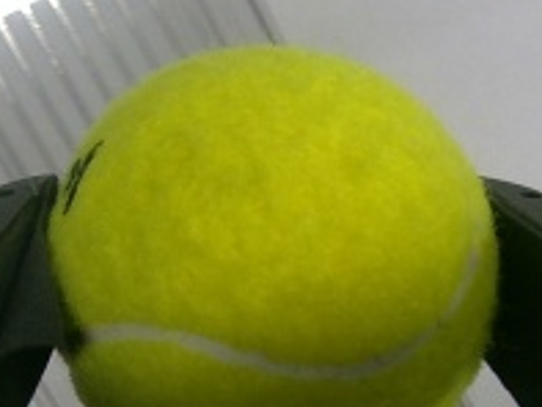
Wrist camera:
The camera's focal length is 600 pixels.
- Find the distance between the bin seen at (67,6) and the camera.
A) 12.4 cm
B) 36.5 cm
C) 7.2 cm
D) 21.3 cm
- D
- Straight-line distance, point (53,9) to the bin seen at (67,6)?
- 0.5 cm.
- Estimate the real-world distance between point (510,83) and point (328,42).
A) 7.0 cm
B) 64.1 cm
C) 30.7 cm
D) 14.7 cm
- A
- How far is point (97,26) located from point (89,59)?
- 1.2 cm.
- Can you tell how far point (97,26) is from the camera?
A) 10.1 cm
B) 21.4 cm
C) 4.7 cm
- B
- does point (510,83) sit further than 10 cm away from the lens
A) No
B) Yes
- B
